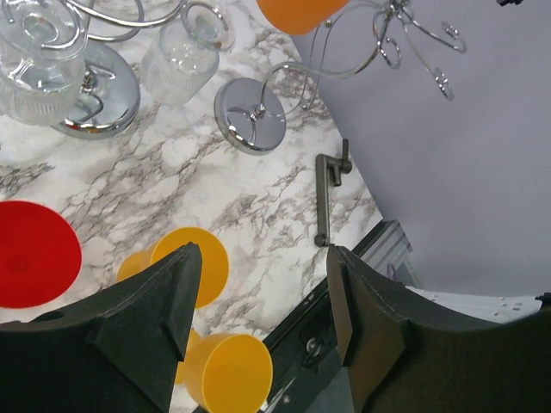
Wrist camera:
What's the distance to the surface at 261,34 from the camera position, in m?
0.699
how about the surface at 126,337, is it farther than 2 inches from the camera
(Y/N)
Y
